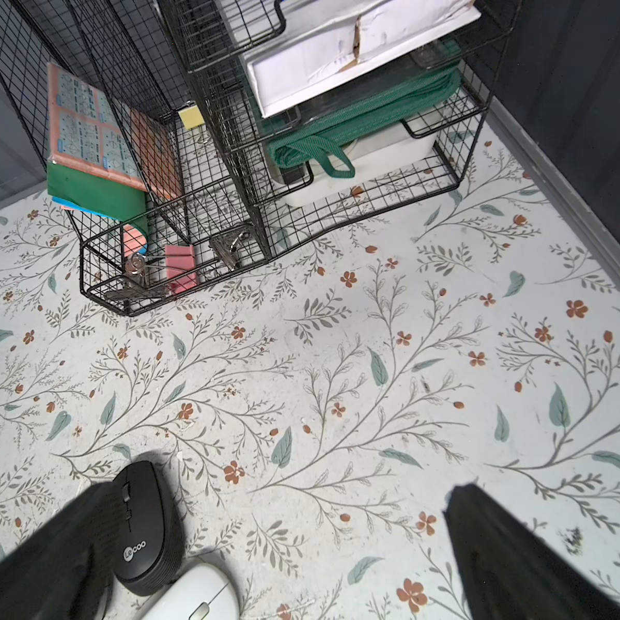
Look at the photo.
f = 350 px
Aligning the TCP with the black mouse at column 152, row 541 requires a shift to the left.
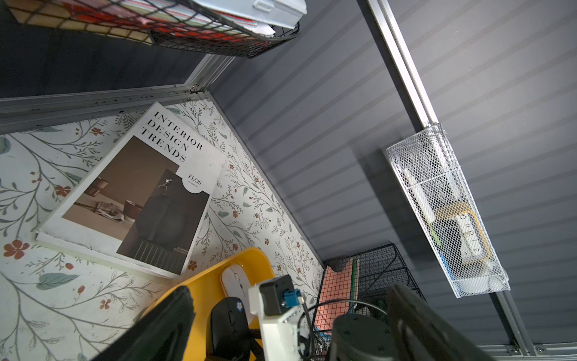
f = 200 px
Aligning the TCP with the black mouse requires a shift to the left.
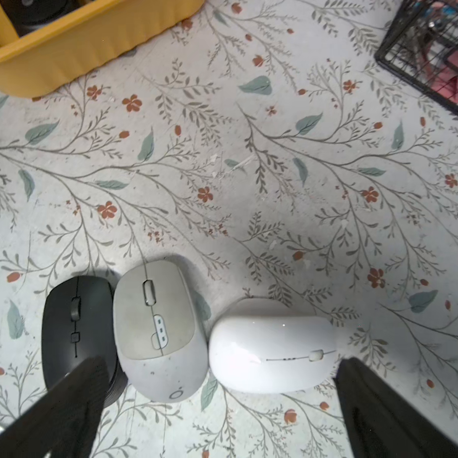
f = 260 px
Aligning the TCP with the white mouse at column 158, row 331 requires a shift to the left.
